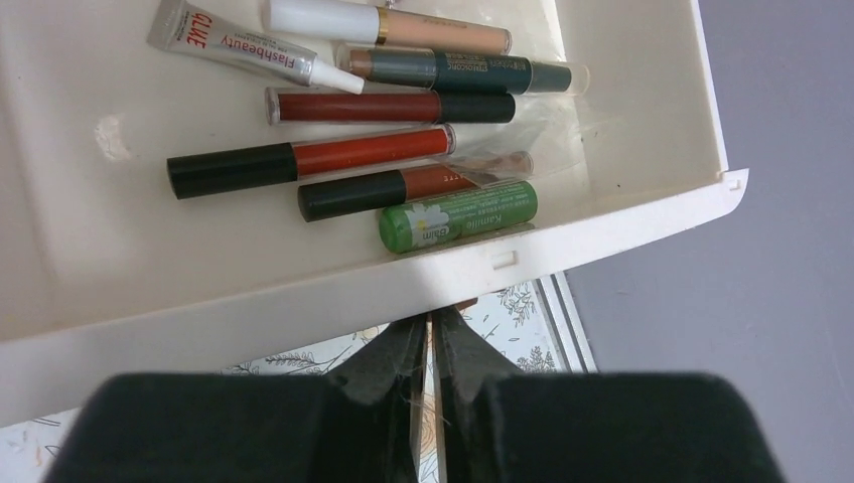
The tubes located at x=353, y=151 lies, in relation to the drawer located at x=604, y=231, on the left side of it in the image.
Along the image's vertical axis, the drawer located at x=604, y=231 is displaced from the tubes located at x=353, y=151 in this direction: down.
